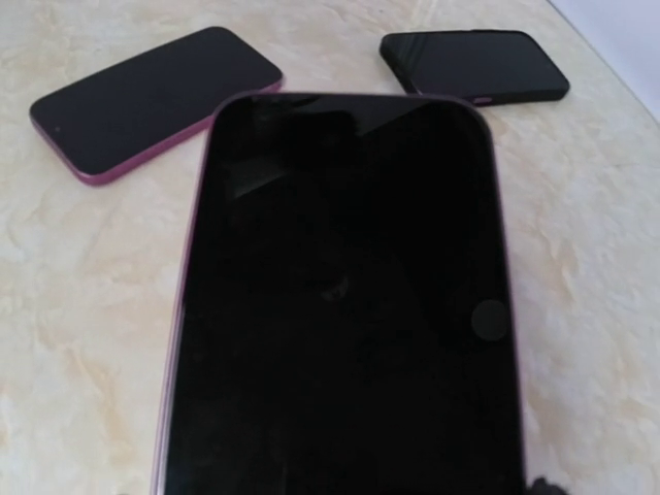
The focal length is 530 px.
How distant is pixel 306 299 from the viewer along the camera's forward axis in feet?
0.34

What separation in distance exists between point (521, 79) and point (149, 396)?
0.34 m

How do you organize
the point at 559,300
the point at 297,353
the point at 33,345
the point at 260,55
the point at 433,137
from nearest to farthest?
1. the point at 297,353
2. the point at 433,137
3. the point at 33,345
4. the point at 559,300
5. the point at 260,55

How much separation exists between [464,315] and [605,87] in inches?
16.84

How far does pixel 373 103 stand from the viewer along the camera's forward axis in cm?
12.5

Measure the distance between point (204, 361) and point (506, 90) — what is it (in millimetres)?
338

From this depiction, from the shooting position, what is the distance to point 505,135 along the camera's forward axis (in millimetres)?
354

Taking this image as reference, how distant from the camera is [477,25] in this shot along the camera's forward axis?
430 mm

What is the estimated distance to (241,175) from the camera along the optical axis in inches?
4.60

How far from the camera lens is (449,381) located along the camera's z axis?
0.10 meters

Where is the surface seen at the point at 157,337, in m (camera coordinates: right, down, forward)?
(-0.074, 0.040, 0.225)

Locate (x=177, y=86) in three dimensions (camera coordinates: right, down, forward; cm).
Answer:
(-8.7, -9.5, 29.6)

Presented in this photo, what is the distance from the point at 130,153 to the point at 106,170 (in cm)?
1.7

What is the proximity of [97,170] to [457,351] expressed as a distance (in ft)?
0.72

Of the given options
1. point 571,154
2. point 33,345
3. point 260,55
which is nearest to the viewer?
point 33,345

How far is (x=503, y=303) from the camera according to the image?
102 mm

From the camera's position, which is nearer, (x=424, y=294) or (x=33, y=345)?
(x=424, y=294)

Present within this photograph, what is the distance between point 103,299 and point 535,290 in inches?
8.97

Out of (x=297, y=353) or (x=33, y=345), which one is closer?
(x=297, y=353)

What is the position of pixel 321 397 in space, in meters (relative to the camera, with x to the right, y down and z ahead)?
(-0.001, 0.027, 0.095)

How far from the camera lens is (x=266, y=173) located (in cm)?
11.7

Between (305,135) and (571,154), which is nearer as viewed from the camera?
(305,135)

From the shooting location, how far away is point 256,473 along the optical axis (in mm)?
89
